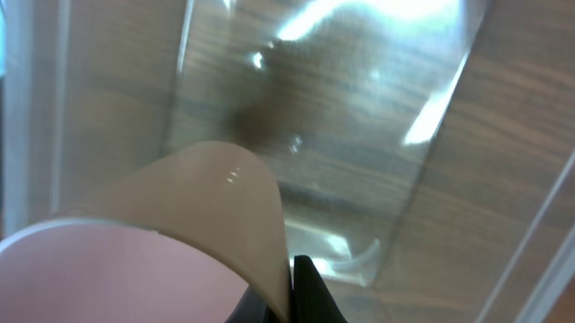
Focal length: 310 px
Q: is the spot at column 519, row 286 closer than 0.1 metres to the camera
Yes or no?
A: No
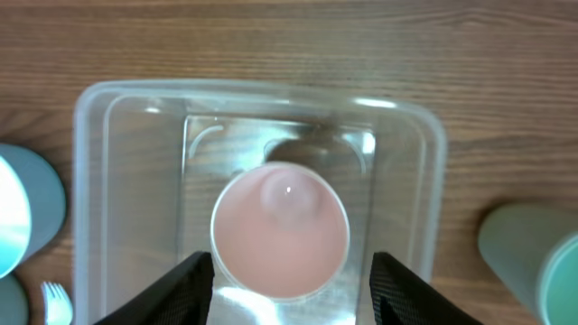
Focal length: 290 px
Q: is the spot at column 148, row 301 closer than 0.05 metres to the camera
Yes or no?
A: No
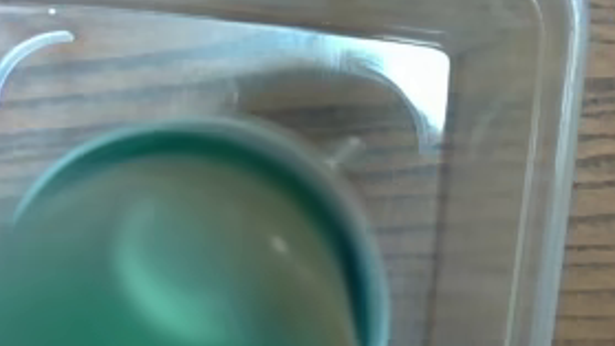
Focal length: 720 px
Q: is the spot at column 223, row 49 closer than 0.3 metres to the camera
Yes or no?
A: Yes
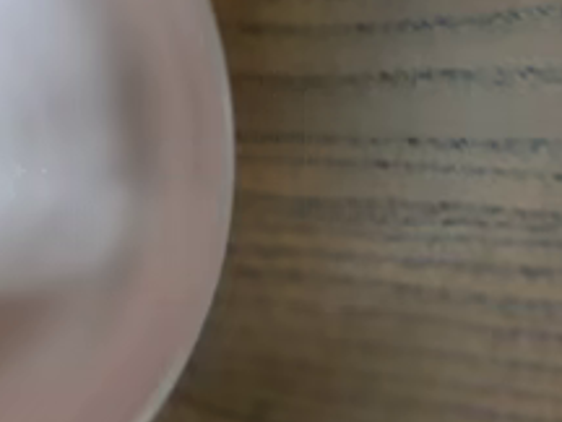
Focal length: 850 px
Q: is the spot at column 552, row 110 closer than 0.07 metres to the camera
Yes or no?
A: No
